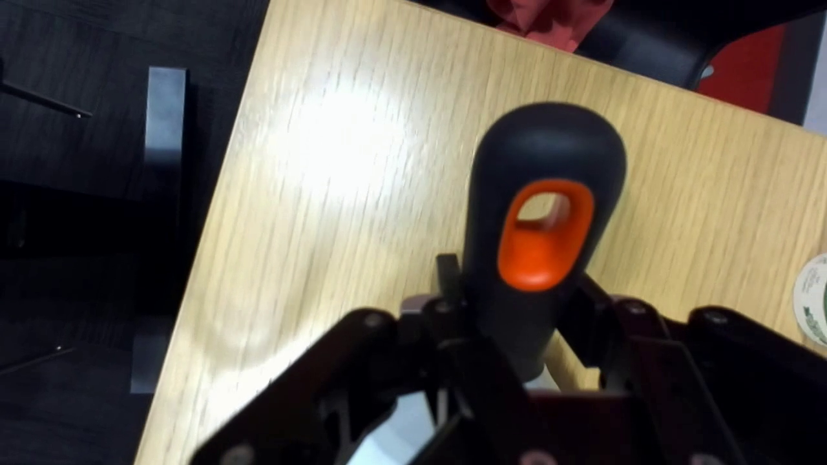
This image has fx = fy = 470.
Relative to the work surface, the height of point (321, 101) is 0.00 meters.
